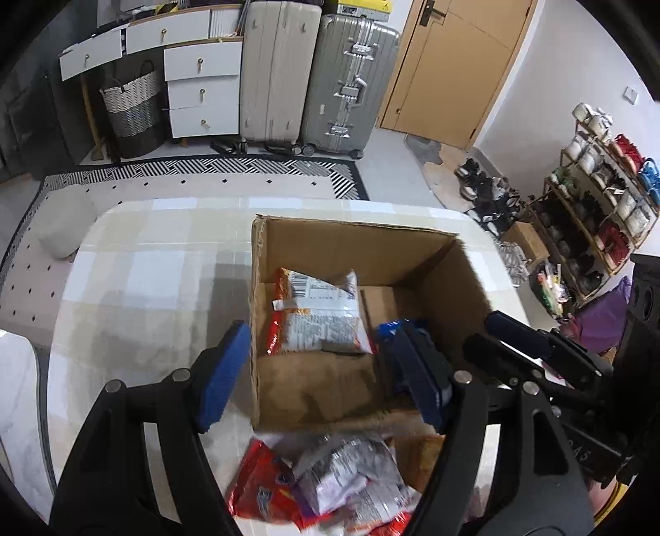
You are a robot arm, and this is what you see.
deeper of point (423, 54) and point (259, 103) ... Point (423, 54)
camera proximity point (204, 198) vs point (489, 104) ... Point (204, 198)
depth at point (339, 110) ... 1.21m
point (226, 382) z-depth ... 0.08m
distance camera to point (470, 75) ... 1.63m
